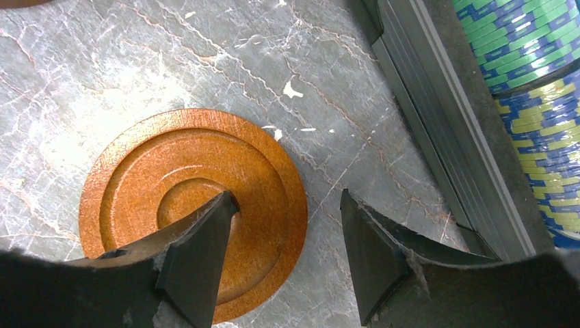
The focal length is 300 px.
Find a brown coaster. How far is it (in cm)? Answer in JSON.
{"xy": [194, 153], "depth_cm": 14.5}
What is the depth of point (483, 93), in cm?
12.3
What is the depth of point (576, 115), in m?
0.111
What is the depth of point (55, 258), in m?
0.148
